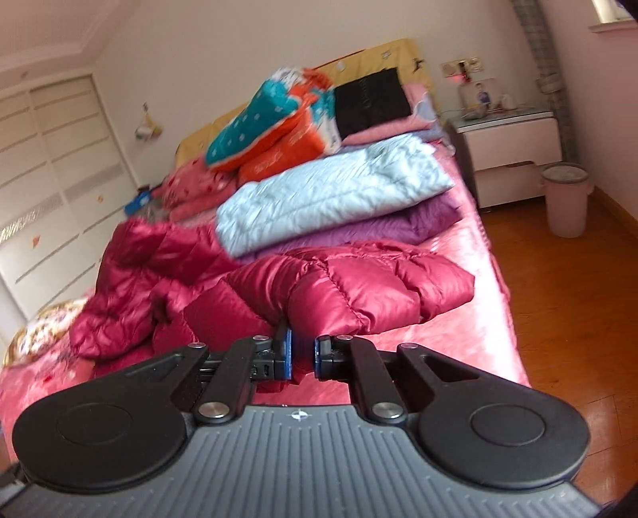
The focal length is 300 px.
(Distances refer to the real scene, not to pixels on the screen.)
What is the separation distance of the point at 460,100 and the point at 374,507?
1657mm

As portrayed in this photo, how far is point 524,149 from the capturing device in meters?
0.972

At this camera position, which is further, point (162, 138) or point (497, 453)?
point (162, 138)

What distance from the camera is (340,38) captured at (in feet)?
4.080

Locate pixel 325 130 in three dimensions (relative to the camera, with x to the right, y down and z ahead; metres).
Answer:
(0.038, -0.508, 1.060)

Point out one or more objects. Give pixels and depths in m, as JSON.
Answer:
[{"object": "pale blue jacket", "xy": [331, 195], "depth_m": 0.414}]

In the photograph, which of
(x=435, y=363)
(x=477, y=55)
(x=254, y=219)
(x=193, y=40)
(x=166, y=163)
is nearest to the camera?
(x=435, y=363)

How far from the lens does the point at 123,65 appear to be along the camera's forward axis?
5.438 ft

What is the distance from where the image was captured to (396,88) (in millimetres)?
1045

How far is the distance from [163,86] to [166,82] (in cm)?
5.0

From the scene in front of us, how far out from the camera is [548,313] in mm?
709

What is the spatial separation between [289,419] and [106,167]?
2.925 meters

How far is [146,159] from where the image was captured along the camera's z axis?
212.7 centimetres

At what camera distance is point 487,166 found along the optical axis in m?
1.106

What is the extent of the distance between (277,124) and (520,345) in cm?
112.2

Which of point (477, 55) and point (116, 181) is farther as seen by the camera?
point (116, 181)

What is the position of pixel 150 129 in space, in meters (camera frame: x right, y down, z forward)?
(-1.313, -1.048, 1.877)

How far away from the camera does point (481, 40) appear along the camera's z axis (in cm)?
99.0
